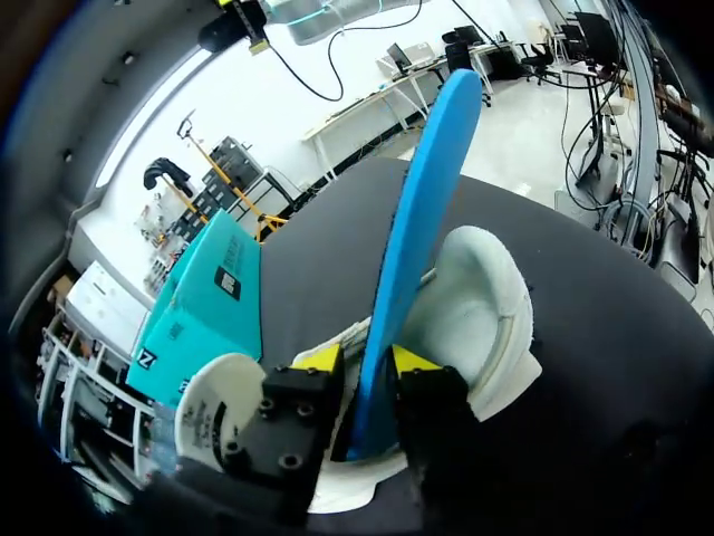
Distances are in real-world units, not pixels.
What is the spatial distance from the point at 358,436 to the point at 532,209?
27.6cm

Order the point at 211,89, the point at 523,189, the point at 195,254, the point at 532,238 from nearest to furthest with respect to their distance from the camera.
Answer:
the point at 532,238
the point at 195,254
the point at 523,189
the point at 211,89

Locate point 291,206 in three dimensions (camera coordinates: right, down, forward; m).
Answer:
(-0.877, -0.712, 2.789)

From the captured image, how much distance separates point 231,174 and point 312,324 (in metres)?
2.508

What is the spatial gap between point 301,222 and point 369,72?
10.172 ft

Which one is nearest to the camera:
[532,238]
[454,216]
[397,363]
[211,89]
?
[397,363]

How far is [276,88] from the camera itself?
2.100 metres

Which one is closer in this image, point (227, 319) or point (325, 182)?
point (227, 319)

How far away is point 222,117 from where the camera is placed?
6.602 feet

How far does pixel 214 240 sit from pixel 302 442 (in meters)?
0.457

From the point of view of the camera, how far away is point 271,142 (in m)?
2.445

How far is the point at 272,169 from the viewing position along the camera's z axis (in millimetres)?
2632

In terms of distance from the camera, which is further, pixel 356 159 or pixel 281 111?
pixel 356 159

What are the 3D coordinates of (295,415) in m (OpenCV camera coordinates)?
(-0.022, 0.049, 0.062)

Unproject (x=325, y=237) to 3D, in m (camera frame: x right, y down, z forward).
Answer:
(-0.069, -0.048, 0.434)

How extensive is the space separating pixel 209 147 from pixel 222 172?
0.512 metres

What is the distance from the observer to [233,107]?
200.8 centimetres

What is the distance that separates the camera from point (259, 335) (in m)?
0.340

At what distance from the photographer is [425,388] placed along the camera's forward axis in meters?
0.069

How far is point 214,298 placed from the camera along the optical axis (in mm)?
297

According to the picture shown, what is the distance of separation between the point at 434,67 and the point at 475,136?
123.3cm

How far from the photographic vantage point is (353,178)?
562 millimetres

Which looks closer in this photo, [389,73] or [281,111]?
[281,111]
